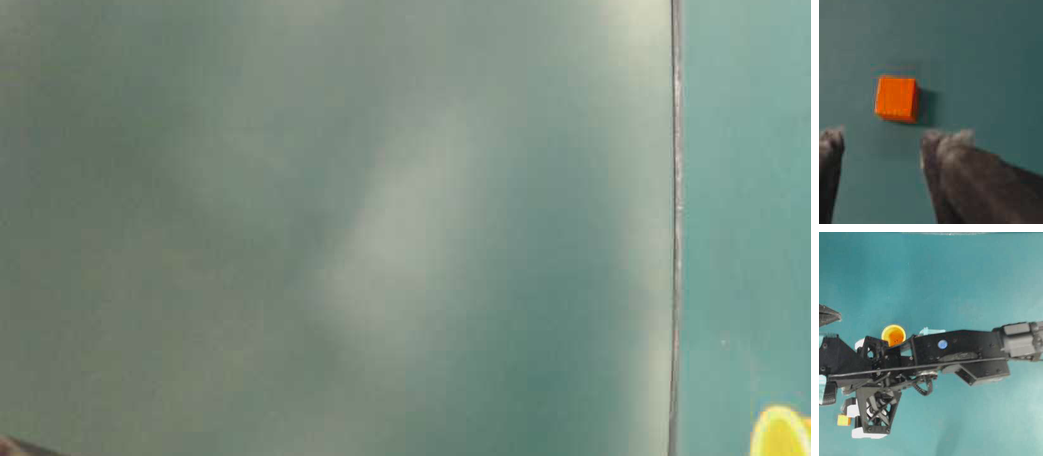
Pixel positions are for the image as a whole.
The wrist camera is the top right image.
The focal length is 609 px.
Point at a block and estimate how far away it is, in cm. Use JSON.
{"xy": [895, 98], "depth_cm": 39.9}
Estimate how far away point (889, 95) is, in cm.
40.0
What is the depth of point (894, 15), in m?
0.429
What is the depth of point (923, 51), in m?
0.421
